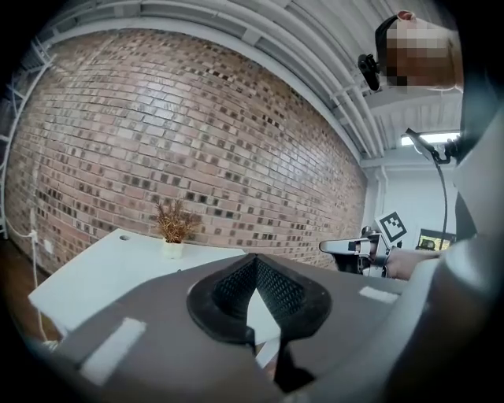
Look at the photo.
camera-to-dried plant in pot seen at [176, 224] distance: 43 cm
